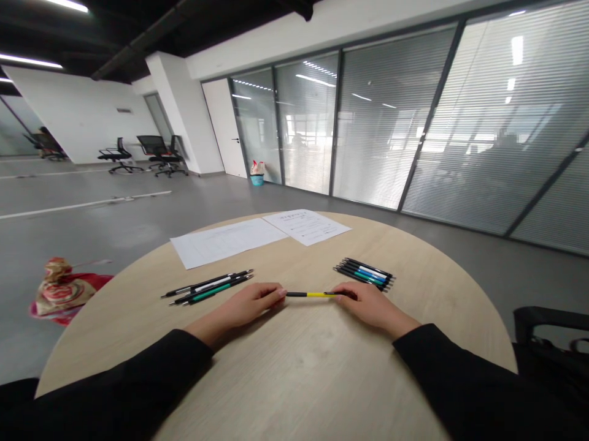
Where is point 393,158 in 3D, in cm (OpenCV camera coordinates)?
(333.0, -275.4, 614.2)

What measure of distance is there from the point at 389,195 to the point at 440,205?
3023mm

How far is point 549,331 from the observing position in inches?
17.83

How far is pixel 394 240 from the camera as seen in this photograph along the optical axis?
2.018ft

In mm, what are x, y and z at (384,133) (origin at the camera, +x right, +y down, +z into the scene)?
(3013, -3814, 6118)

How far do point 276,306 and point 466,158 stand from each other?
256.15 inches

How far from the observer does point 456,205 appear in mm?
2683

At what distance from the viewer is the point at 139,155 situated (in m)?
5.32

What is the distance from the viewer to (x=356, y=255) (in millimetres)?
551

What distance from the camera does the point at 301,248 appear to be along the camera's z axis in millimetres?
600

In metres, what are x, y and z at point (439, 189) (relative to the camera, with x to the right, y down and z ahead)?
(2.609, -0.751, 3.181)

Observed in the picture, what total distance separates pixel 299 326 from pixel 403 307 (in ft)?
0.70

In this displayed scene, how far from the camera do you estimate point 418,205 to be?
8.444ft

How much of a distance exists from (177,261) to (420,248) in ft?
2.30

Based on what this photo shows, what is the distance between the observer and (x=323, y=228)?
71.9cm

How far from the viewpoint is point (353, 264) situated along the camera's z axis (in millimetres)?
503
